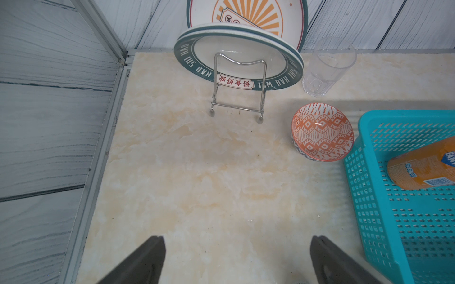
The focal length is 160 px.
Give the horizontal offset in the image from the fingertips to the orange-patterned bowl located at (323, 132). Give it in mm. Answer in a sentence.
With respect to the gripper tips, the lateral displacement of the orange-patterned bowl located at (323, 132) is 193 mm to the right.

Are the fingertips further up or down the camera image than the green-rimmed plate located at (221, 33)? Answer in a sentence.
In the camera image, the fingertips appear further down.

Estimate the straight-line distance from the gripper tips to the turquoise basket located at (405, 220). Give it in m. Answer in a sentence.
The separation between the fingertips and the turquoise basket located at (405, 220) measures 0.390 m.

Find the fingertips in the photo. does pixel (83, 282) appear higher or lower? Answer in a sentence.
In the photo, pixel (83, 282) appears lower than the fingertips.

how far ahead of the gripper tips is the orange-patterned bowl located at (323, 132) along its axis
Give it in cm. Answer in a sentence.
Projected onto the approach axis, the distance from the fingertips to the orange-patterned bowl located at (323, 132) comes to 25.7 cm.

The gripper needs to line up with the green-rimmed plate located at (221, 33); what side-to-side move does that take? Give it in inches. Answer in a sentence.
Lining my fingers up with the green-rimmed plate located at (221, 33) takes a sideways move of 0.5 in to the left.

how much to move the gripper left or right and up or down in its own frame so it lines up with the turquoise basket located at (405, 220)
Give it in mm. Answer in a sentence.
To center the turquoise basket located at (405, 220) on the tool axis, the gripper moves 325 mm to the right and 157 mm down.

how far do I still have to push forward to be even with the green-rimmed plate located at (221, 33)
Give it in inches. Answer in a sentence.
The gripper's remaining advance to be level with the green-rimmed plate located at (221, 33) is 5.4 in.

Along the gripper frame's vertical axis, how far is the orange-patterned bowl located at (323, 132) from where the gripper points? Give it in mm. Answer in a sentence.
The up/down move of the end effector in its own frame that lines it up with the orange-patterned bowl located at (323, 132) is 34 mm down.

